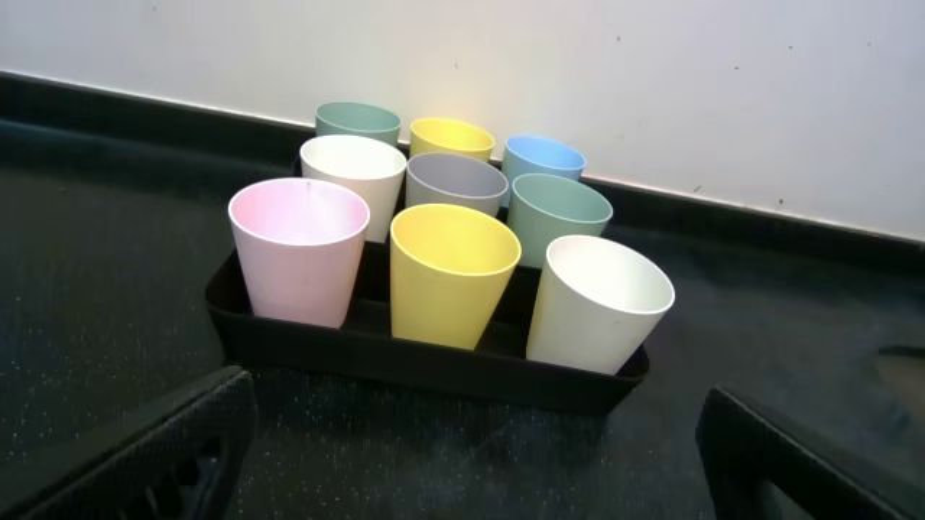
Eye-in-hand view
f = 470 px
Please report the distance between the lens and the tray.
Its depth is about 26.7 centimeters.
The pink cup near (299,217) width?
About 6.6 centimeters across.
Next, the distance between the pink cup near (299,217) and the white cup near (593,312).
About 18.7 centimeters.
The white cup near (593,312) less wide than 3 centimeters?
no
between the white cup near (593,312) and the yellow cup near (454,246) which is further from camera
The yellow cup, I'd say.
